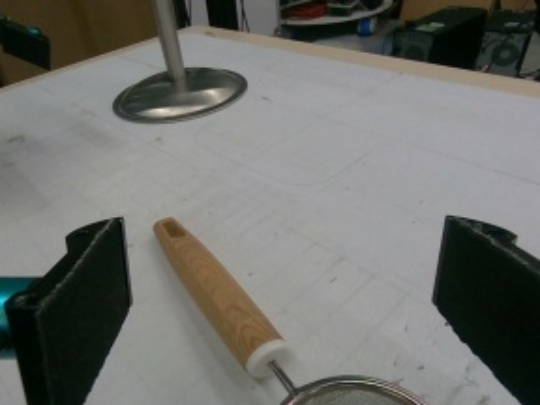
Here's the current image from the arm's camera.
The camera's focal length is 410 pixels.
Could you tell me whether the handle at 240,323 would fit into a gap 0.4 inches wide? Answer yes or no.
No.
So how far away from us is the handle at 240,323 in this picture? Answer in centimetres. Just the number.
17.2
